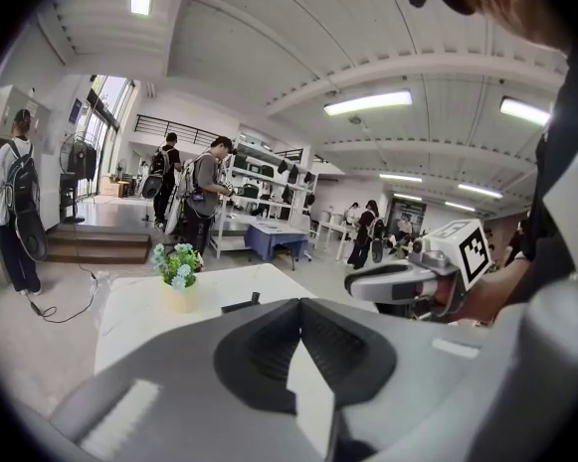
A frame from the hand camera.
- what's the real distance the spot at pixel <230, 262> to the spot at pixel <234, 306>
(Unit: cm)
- 210.1 centimetres.
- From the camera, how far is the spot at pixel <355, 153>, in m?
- 3.690 metres.
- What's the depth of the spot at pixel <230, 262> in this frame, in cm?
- 221.7 centimetres.
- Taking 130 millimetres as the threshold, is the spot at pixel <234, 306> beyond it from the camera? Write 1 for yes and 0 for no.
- 1
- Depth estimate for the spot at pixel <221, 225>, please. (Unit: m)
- 2.148 metres.
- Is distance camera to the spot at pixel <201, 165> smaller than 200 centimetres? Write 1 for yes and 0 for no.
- 1
